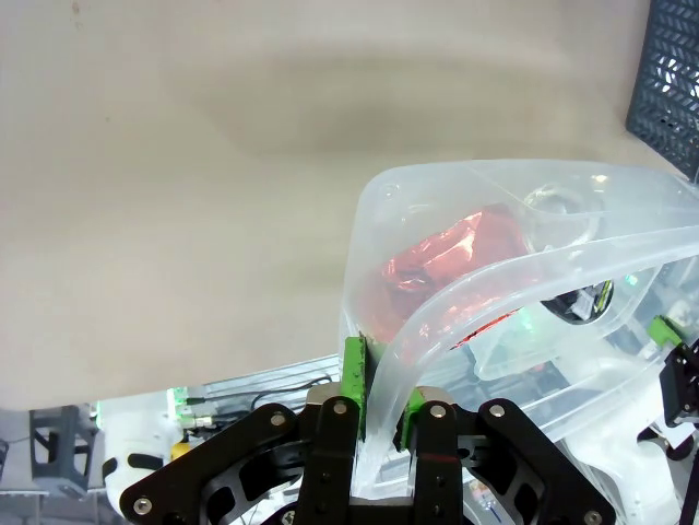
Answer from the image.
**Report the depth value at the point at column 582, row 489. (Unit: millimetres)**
74

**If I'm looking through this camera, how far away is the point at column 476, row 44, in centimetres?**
29.0

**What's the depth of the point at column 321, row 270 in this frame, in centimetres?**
40.2

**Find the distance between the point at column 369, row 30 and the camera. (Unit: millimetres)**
262

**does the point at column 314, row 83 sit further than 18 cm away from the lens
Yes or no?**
yes

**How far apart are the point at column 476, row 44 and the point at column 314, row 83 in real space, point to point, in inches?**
5.8

